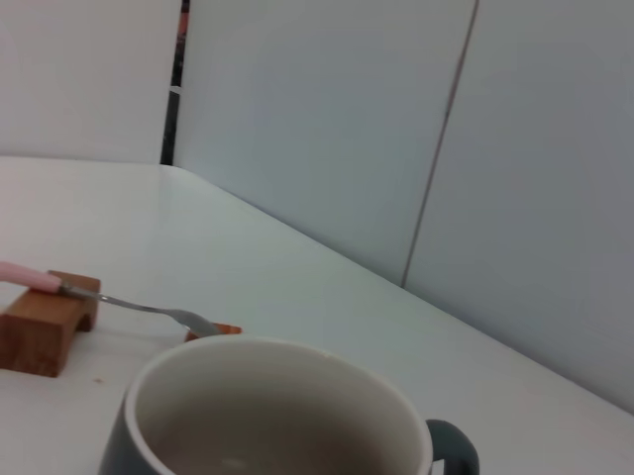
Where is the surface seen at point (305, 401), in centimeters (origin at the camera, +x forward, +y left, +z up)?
(19.0, 0.6, -5.1)

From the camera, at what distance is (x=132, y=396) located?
15.2 cm

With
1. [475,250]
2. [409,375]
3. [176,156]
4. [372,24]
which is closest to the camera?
[409,375]

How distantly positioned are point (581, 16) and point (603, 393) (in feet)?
0.85

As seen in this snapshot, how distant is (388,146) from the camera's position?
536 millimetres

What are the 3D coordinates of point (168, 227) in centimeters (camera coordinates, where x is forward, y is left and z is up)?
(55.5, 14.3, 1.1)

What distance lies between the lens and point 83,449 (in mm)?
253

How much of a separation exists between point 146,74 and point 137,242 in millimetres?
309

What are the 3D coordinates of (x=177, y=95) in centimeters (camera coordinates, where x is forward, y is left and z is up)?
(77.7, 18.8, 18.5)

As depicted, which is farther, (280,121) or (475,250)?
(280,121)

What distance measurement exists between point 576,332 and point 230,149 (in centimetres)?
43.7

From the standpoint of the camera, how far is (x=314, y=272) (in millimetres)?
526

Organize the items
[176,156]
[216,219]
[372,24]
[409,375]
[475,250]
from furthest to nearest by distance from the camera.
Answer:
[176,156] → [216,219] → [372,24] → [475,250] → [409,375]

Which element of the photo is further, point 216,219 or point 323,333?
point 216,219

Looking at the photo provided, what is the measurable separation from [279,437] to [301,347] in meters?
0.03

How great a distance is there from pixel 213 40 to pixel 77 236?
1.090 ft

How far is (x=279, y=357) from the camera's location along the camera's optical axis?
0.19 m

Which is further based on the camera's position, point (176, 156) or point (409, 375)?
point (176, 156)

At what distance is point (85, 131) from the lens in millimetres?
707

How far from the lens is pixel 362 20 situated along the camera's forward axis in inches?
21.48

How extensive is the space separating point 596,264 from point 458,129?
14.9 centimetres

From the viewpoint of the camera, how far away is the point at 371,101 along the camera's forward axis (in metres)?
0.55

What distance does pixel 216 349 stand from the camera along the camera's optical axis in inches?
7.22
